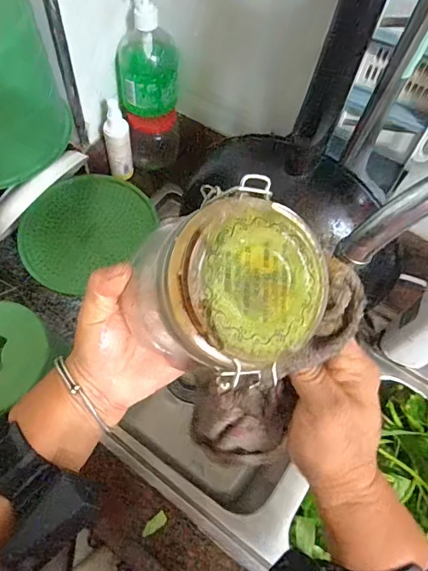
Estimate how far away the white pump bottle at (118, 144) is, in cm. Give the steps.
Endpoints: (112, 97), (122, 180)
True size ~ 13.0 cm
Size in pixels = sqrt((122 - 112)**2 + (180 - 97)**2) = 84 px
Focal length ~ 400 px
Depth = focal length * true size / size in pixels = 400 * 13.0 / 84 = 61.9 cm
